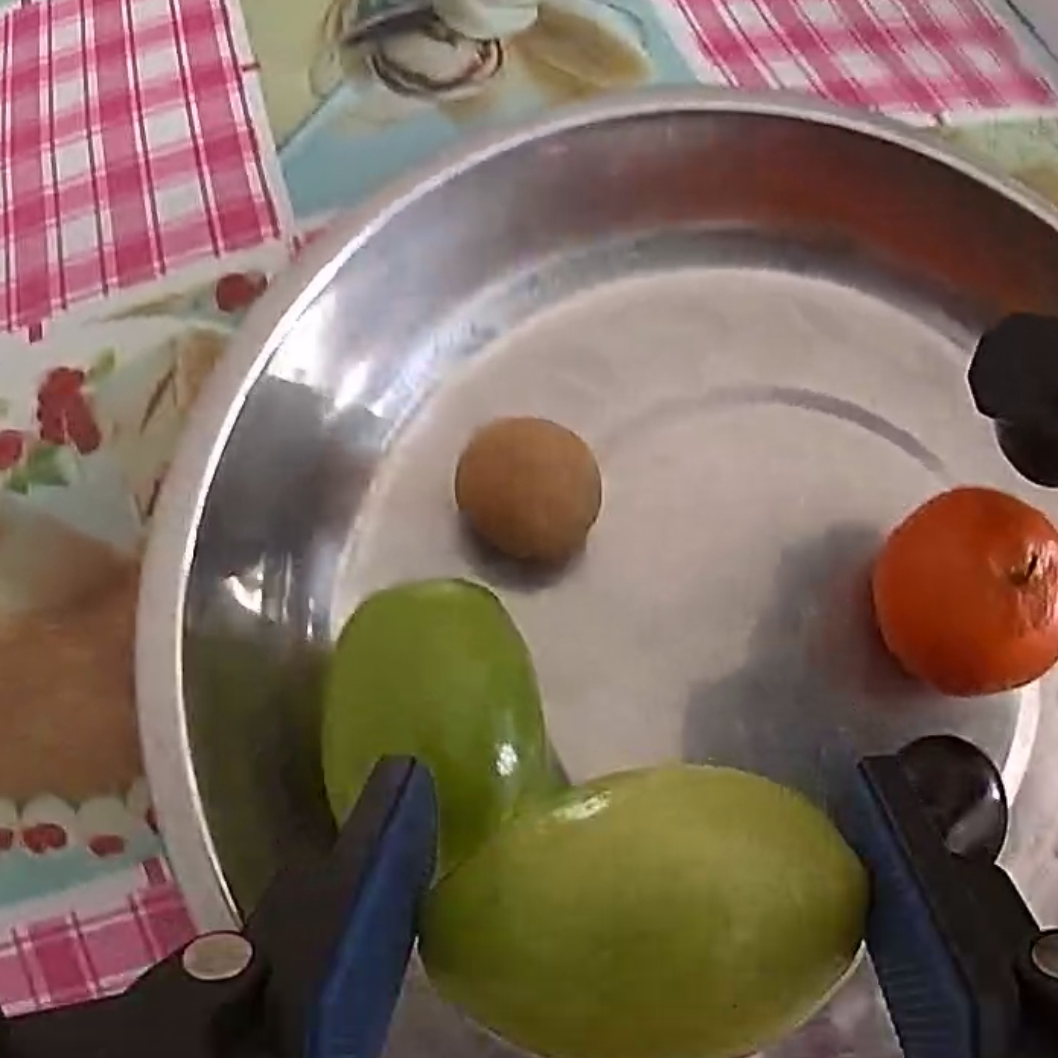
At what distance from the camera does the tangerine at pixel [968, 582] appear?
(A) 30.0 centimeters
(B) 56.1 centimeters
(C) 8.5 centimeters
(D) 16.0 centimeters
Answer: D
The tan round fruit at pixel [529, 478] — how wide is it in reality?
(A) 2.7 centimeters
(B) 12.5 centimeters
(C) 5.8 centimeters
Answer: A
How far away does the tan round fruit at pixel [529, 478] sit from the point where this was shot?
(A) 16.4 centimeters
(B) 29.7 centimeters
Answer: A
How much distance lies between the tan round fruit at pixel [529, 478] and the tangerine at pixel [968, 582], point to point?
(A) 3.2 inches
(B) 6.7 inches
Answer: A
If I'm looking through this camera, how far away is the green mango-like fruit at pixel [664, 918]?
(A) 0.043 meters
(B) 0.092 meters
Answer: B
